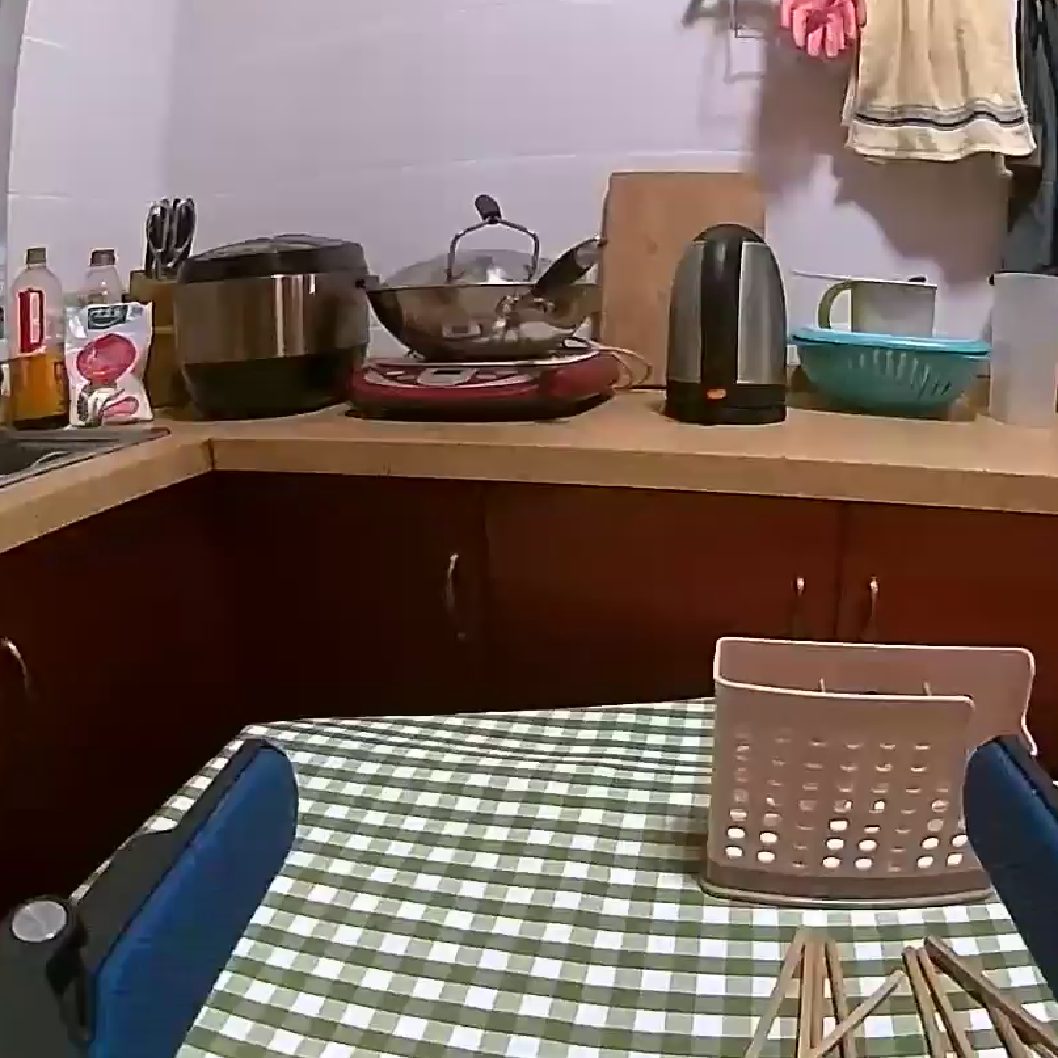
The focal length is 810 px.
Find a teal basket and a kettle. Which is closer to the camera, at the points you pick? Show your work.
Teal basket: at (863, 371), depth ≈ 100.5 cm
Kettle: at (724, 371), depth ≈ 89.3 cm
Depths: 89.3 < 100.5
Answer: kettle
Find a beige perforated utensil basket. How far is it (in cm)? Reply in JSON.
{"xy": [841, 744], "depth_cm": 39.5}
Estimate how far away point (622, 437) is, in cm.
82.5
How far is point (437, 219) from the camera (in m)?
1.30
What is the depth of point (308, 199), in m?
1.33
